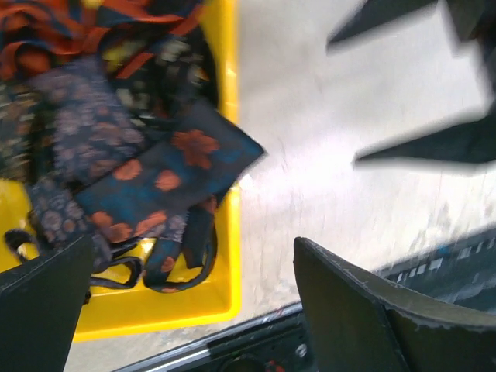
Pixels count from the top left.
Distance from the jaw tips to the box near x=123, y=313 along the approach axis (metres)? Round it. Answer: 0.06 m
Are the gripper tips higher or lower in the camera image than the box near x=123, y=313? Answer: higher
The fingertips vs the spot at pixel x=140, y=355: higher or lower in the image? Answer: higher
